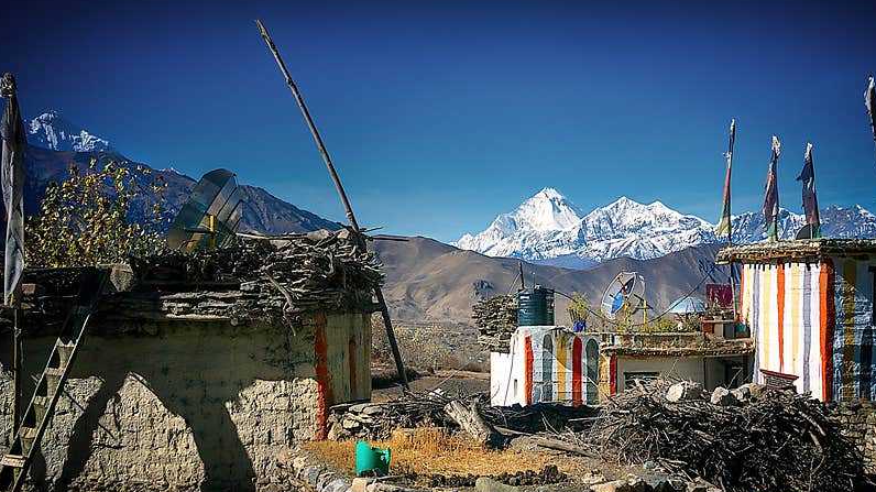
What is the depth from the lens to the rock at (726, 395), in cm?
906.2
